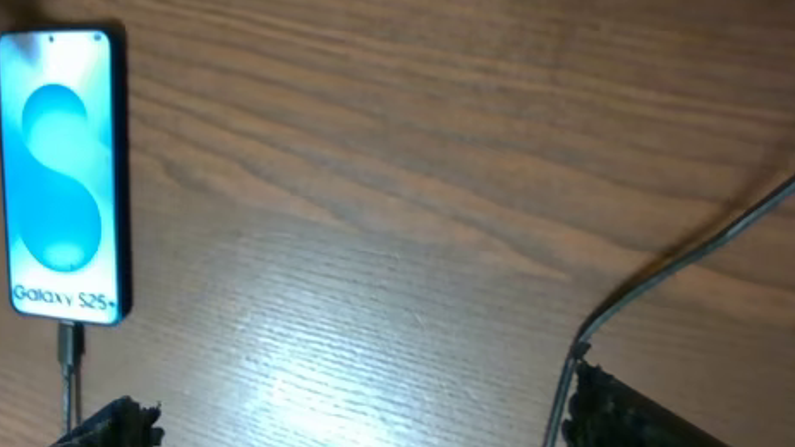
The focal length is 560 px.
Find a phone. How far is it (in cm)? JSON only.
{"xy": [60, 64], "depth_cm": 28.5}
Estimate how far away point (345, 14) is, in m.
0.26
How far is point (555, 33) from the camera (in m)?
0.24
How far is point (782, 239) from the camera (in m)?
0.23
